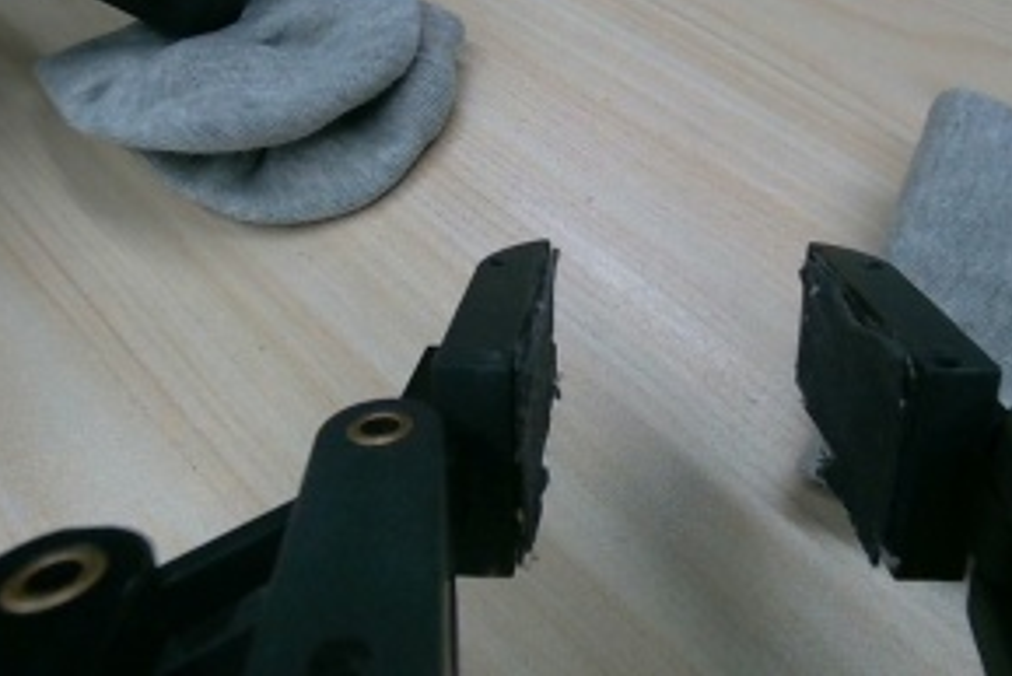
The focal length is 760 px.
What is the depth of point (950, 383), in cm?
7.0
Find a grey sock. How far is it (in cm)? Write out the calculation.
Position in the image: (306, 180)
Edges: (204, 206), (453, 77)
Size in the image = sqrt((453 - 204)^2 + (206 - 77)^2) = 280 px
Real size ≈ 6.0 cm
Depth = focal length * real size / size in the image = 760 * 6.0 / 280 = 16.3 cm
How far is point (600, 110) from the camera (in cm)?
17.9
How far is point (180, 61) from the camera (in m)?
0.157
